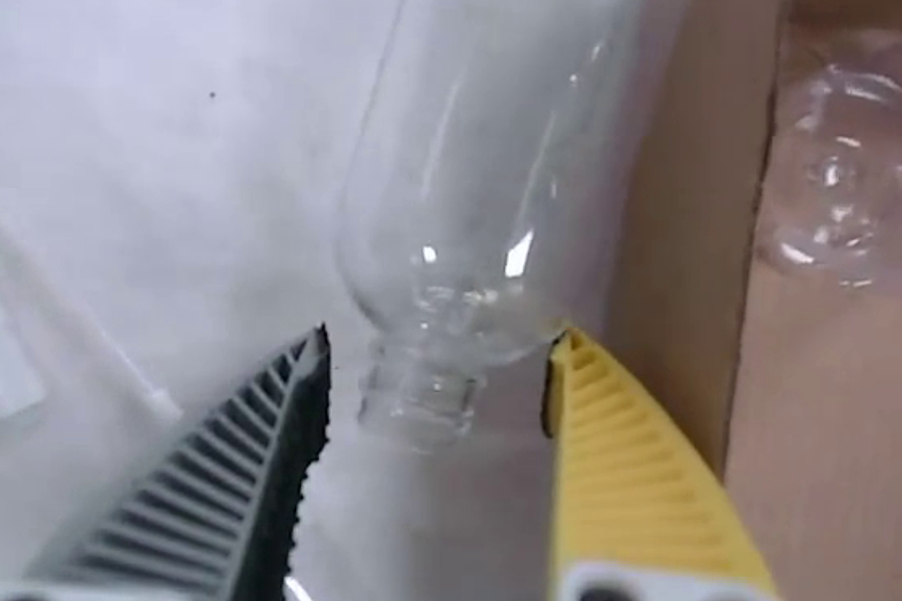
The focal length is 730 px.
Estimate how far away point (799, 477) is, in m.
0.141
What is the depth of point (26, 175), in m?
0.135
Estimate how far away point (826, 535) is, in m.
0.141
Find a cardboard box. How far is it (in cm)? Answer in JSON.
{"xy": [774, 368], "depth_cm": 14.1}
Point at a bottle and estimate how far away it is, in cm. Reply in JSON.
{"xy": [483, 198], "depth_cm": 14.1}
